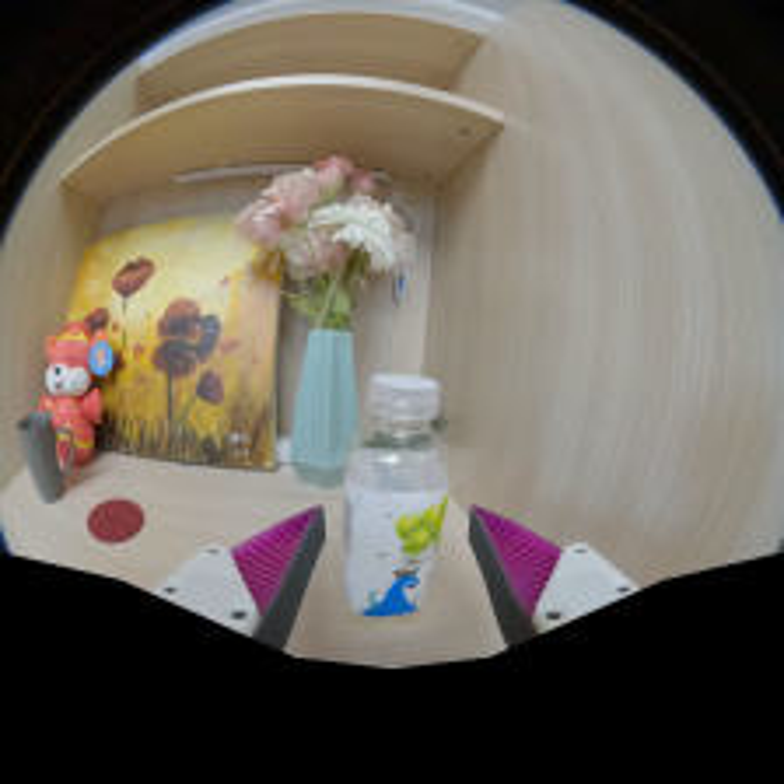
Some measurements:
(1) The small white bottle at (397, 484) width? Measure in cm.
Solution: 5.5 centimeters
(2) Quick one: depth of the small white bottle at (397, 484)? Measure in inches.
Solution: 6.2 inches
